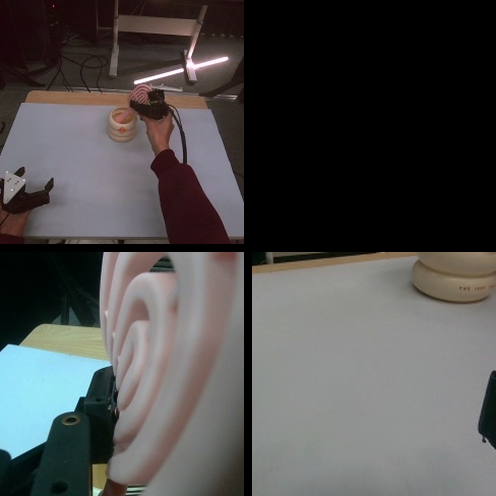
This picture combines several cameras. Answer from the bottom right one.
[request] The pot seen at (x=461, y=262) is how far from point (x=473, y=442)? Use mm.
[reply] roughly 210 millimetres
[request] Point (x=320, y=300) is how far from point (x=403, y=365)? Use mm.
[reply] roughly 147 millimetres
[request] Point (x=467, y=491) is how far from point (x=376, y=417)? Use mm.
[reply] roughly 67 millimetres
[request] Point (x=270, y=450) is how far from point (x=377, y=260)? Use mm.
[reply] roughly 385 millimetres
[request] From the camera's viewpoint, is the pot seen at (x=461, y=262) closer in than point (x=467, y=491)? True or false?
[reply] false
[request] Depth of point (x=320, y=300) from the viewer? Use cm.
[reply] roughly 32.4 centimetres
